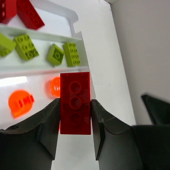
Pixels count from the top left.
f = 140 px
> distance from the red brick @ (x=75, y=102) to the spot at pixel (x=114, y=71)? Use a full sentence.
Going straight from the red brick @ (x=75, y=102) to the spot at pixel (x=114, y=71) covers 18.9 inches.
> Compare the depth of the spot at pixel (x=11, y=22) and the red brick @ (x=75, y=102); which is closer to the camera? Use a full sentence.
In the comparison between the spot at pixel (x=11, y=22) and the red brick @ (x=75, y=102), the closer to the camera is the red brick @ (x=75, y=102).
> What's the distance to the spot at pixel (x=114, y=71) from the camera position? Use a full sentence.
The range from the camera to the spot at pixel (x=114, y=71) is 23.5 inches.
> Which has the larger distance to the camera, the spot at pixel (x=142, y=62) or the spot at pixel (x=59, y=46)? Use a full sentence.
When the spot at pixel (x=142, y=62) and the spot at pixel (x=59, y=46) are compared by camera distance, the farther is the spot at pixel (x=142, y=62).
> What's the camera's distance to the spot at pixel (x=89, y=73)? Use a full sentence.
The distance from the camera to the spot at pixel (x=89, y=73) is 5.7 inches.
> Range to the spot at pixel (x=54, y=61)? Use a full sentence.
The depth of the spot at pixel (x=54, y=61) is 12.7 inches.
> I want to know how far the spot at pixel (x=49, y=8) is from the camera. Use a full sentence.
Looking through the camera, the spot at pixel (x=49, y=8) is about 13.5 inches away.
